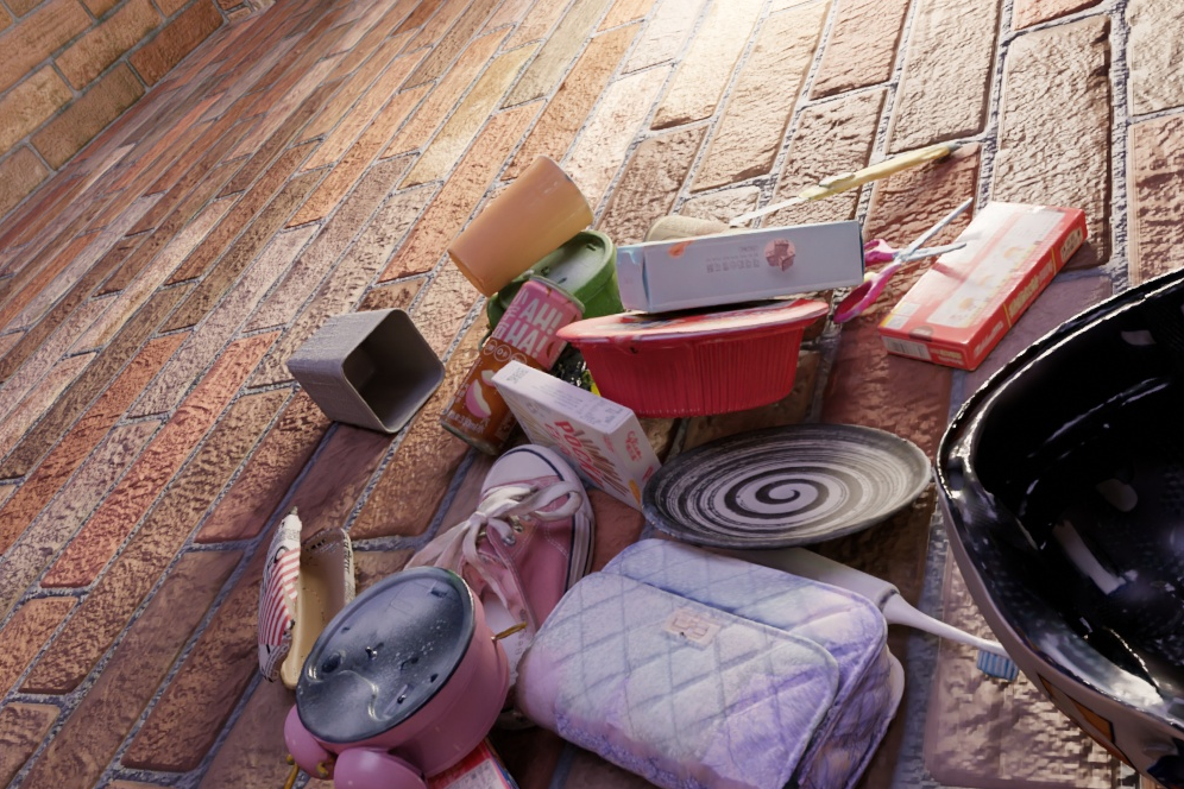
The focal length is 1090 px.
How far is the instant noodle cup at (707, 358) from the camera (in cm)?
77.8
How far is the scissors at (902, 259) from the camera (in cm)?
82.8
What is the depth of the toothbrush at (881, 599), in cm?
62.7
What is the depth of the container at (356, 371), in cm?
103.8
